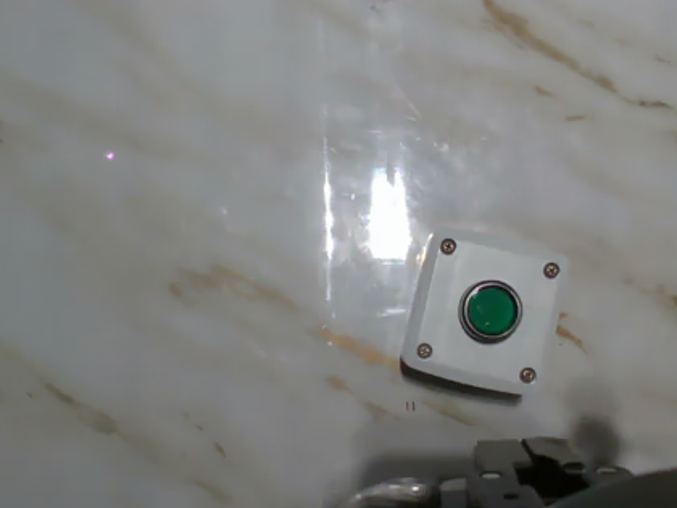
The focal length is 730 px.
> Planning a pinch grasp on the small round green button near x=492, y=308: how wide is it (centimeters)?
2.3 centimeters
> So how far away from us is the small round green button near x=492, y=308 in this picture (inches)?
It's roughly 13.8 inches from the lens.
